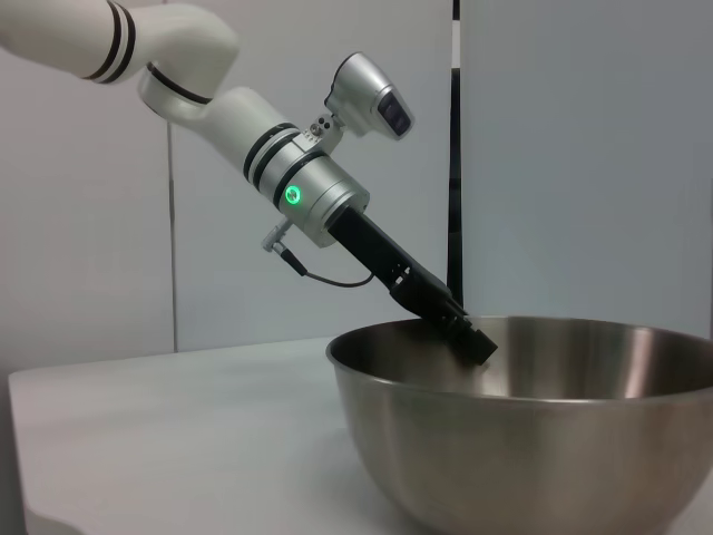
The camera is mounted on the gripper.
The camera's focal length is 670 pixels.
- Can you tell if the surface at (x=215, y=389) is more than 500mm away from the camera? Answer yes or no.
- yes
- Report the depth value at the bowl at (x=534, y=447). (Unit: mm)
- approx. 296mm
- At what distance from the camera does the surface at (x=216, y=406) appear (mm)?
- approx. 598mm
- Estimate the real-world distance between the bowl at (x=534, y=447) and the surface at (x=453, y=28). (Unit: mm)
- approx. 808mm
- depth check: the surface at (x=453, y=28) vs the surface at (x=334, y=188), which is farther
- the surface at (x=453, y=28)
